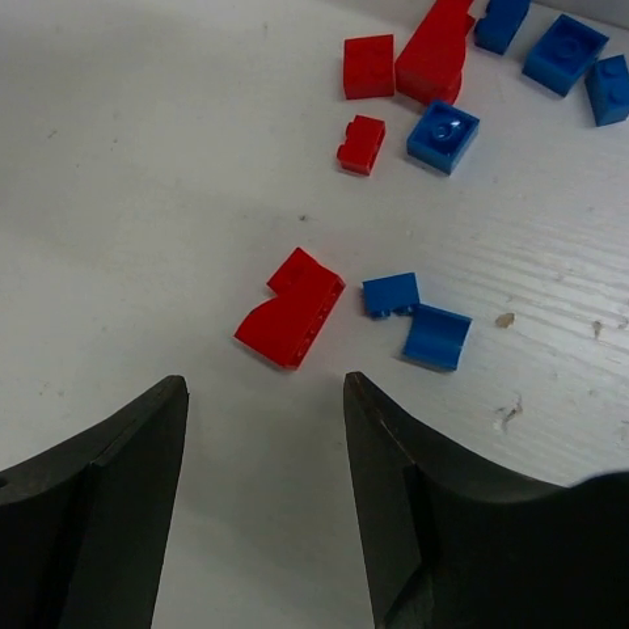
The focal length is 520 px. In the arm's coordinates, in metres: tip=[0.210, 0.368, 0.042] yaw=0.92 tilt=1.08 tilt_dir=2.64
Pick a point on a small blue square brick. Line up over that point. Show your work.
Small blue square brick: pixel (444, 131)
Spot straight below the gripper: (282, 388)
Error right in the image ≈ 0.054 m
Error up in the image ≈ 0.075 m
Image right, in the arm's axes = (cos(yaw), sin(yaw)) = (cos(0.92), sin(0.92)) = (0.606, 0.796)
Image up, in the arm's axes = (-sin(yaw), cos(yaw)) = (-0.796, 0.606)
Move = error right × image right + error up × image up = 0.054 × (0.606, 0.796) + 0.075 × (-0.796, 0.606) = (-0.027, 0.088) m
Target = tip + move = (0.210, 0.368) + (-0.027, 0.088) = (0.183, 0.456) m
Distance to move = √((-0.027)² + 0.088²) = 0.092 m
Lined up already (within 0.02 m)? 0.092 ≥ 0.02, so no
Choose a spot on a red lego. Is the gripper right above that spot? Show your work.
Red lego: pixel (282, 328)
Spot straight below the gripper: (282, 388)
Error right in the image ≈ 0.004 m
Error up in the image ≈ 0.017 m
Image right, in the arm's axes = (cos(yaw), sin(yaw)) = (cos(0.92), sin(0.92)) = (0.606, 0.796)
Image up, in the arm's axes = (-sin(yaw), cos(yaw)) = (-0.796, 0.606)
Move = error right × image right + error up × image up = 0.004 × (0.606, 0.796) + 0.017 × (-0.796, 0.606) = (-0.011, 0.013) m
Target = tip + move = (0.210, 0.368) + (-0.011, 0.013) = (0.199, 0.381) m
Distance to move = √((-0.011)² + 0.013²) = 0.017 m
Lined up (within 0.02 m)? 0.017 < 0.02, so yes
